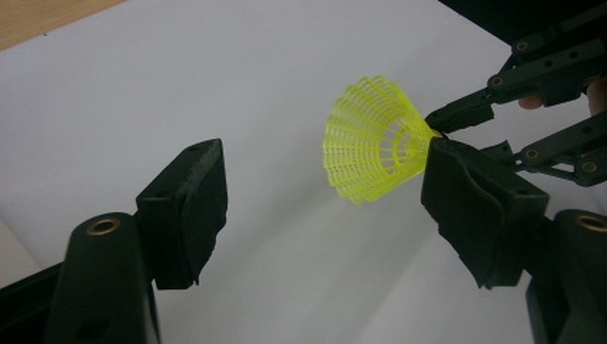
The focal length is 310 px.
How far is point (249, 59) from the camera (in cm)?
31.8
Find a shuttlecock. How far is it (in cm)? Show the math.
Position in the image: (372, 141)
Edge pixels: (326, 175), (414, 106)
Size in the image = sqrt((414 - 326)^2 + (175 - 106)^2) = 112 px
Physical size ≈ 6.4 cm
Distance from the camera = focal length * physical size / size in the image = 310 * 6.4 / 112 = 17.7 cm
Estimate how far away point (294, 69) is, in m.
0.323
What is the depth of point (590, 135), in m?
0.143
